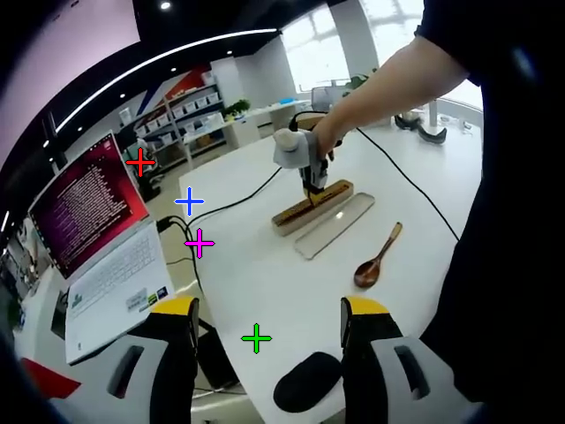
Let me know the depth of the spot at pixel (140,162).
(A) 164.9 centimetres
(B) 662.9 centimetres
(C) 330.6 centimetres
(C)

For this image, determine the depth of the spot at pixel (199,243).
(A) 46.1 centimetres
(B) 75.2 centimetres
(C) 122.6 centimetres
(A)

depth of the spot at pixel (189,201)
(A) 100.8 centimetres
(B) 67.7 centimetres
(B)

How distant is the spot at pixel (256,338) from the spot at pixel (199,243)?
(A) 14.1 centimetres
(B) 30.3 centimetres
(B)

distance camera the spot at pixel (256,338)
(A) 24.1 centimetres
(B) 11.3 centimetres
(A)

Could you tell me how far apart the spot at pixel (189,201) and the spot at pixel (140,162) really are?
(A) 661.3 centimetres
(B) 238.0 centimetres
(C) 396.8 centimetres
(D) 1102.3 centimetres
(C)

